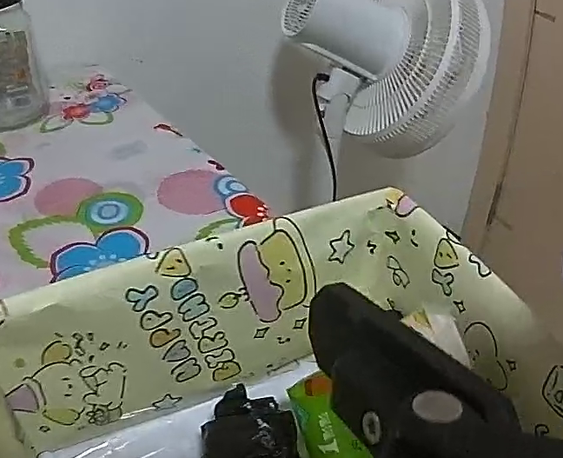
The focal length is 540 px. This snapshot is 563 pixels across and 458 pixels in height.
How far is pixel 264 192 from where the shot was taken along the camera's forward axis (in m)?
0.949

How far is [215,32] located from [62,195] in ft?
1.417

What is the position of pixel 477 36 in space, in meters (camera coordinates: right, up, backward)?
(0.256, 0.237, -0.612)

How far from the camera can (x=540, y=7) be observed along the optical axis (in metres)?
0.945

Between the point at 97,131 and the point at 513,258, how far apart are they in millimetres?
1105

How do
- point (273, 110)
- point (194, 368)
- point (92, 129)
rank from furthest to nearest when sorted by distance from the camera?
point (273, 110), point (92, 129), point (194, 368)

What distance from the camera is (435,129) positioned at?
661 millimetres

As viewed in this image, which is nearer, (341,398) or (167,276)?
(341,398)

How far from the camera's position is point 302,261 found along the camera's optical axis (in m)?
0.214

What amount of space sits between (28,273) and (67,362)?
0.522 ft

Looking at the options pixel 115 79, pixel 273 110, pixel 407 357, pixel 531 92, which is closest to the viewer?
pixel 407 357

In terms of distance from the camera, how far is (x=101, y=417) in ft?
0.664

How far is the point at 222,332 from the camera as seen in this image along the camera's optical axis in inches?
8.35

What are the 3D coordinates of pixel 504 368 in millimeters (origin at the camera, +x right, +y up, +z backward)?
(83, -48, -179)

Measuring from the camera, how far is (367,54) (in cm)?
67.3

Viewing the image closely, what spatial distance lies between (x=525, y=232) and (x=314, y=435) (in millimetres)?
1171

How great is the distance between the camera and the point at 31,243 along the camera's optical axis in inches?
13.33

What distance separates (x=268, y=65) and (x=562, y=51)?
2.059 ft

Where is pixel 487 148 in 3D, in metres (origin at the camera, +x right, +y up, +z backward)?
(0.503, 0.192, -1.212)

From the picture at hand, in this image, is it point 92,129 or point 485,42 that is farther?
point 485,42

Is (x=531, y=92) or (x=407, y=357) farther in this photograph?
(x=531, y=92)

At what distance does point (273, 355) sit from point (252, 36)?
25.10 inches

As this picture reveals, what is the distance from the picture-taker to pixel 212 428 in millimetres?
202
